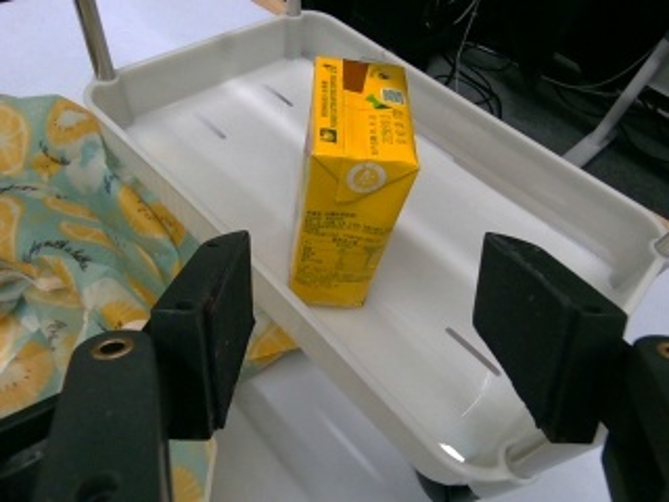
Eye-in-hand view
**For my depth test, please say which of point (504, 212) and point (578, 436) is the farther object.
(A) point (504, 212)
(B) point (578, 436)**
A

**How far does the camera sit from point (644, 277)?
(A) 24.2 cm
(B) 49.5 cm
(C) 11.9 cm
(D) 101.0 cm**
A

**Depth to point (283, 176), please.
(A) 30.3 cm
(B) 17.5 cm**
A

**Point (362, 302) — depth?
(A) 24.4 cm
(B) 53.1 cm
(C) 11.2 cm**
A

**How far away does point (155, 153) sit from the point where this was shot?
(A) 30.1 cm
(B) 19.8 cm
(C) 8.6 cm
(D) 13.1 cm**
A

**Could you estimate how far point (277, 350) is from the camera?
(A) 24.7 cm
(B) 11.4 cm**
A

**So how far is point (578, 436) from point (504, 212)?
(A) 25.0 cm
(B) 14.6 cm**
A

